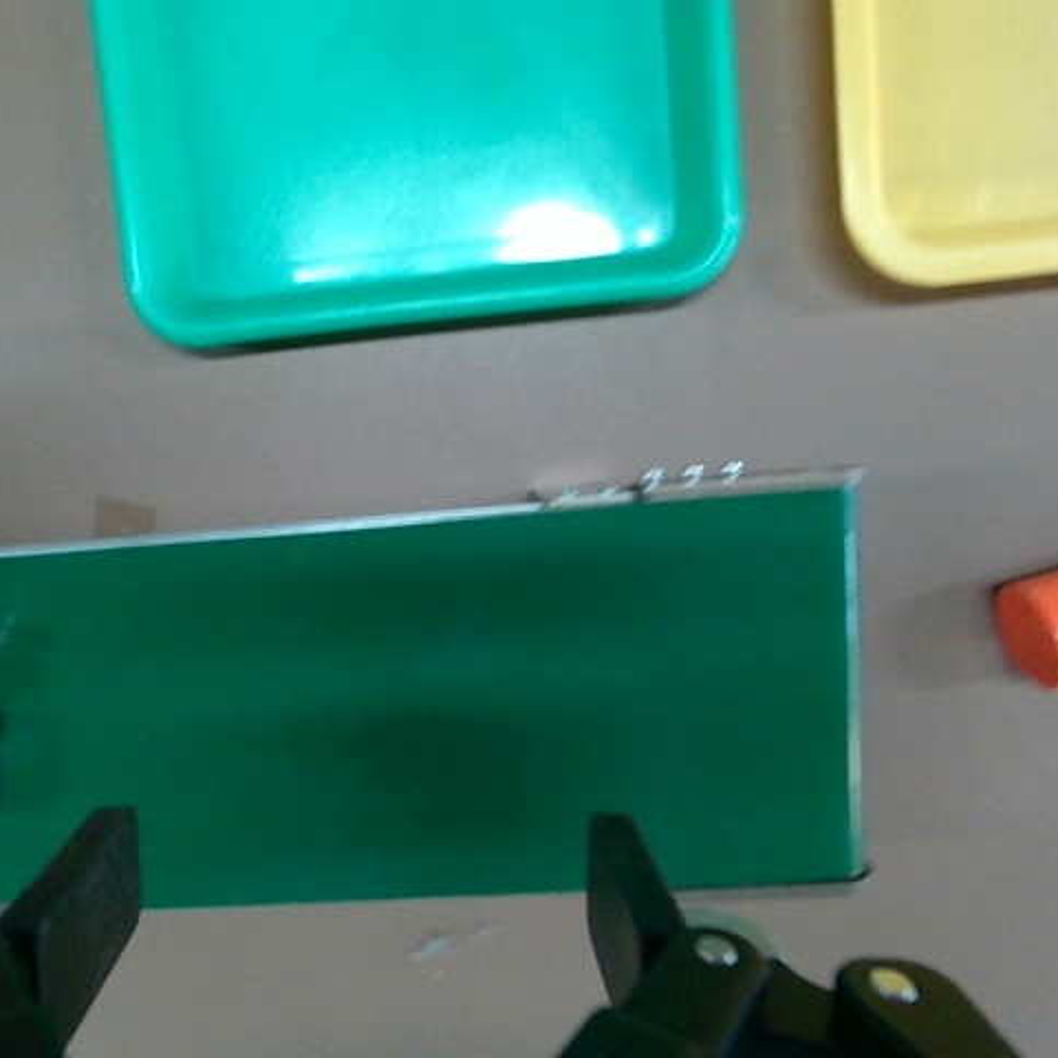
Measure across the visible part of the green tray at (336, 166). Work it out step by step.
True span ~ 25.1 cm
Edges: (115, 175), (738, 144)
Apparent span = sqrt((738 - 115)**2 + (175 - 144)**2) = 624 px
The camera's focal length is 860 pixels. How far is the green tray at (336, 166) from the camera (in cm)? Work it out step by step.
Depth = focal length * true span / apparent span = 860 * 25.1 / 624 = 34.6 cm
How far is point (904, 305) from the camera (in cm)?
35.6
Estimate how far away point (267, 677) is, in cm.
32.5
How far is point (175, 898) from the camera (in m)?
0.338
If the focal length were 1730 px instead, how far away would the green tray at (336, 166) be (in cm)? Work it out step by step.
Depth = focal length * true span / apparent span = 1730 * 25.1 / 624 = 69.6 cm
